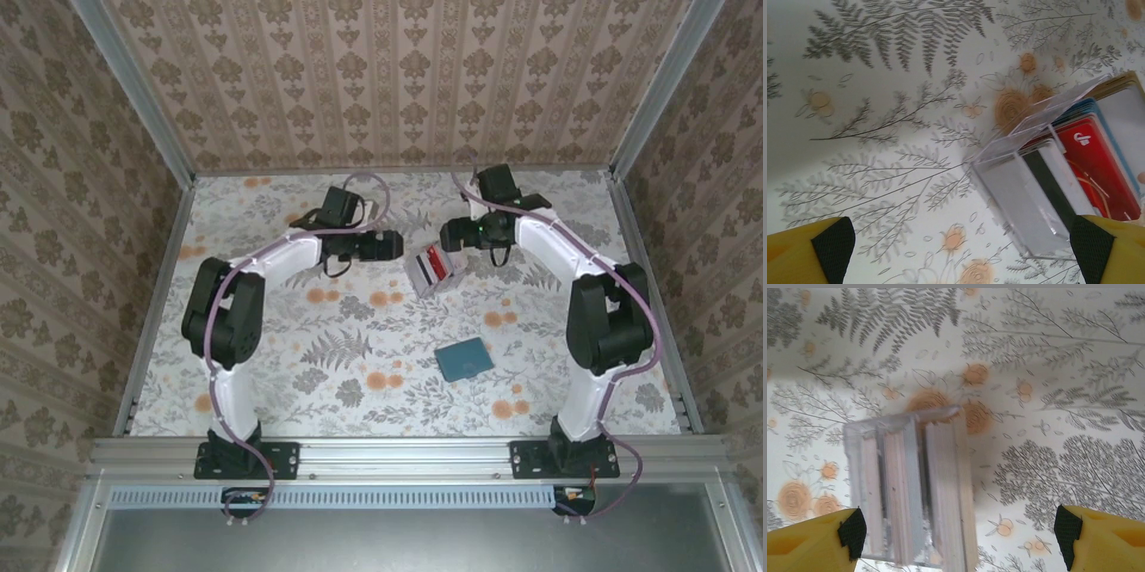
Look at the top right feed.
How big is the sideways gap from the hand to the cards near <1089, 165>, and which way? -> Looks like 3.7 inches to the right.
How big is the sideways gap from the hand to the tray near <1015, 201>, and which way? -> Looks like 1.6 inches to the right.
